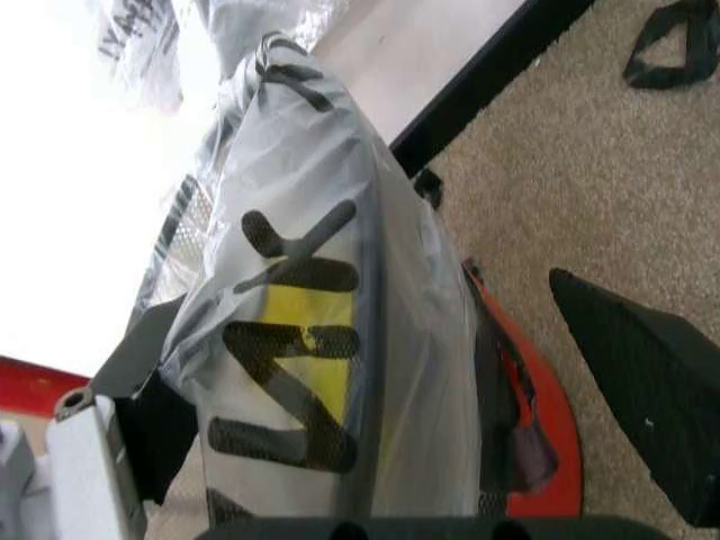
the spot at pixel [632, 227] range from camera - 285 millimeters
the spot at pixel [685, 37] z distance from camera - 290 millimeters
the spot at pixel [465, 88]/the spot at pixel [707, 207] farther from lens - The spot at pixel [465, 88]
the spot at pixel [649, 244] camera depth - 274 millimeters
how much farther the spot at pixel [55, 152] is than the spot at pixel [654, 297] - 152 millimeters
